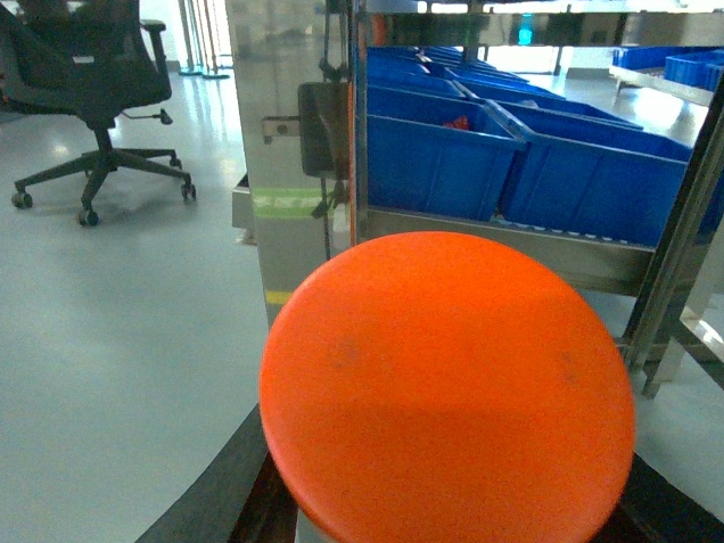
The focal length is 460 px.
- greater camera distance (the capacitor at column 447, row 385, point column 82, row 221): Point column 82, row 221.
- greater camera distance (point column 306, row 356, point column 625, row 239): Point column 625, row 239.
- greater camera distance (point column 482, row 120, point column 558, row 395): Point column 482, row 120.
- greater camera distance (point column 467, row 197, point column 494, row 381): Point column 467, row 197.
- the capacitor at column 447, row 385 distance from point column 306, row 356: 0.8 in.
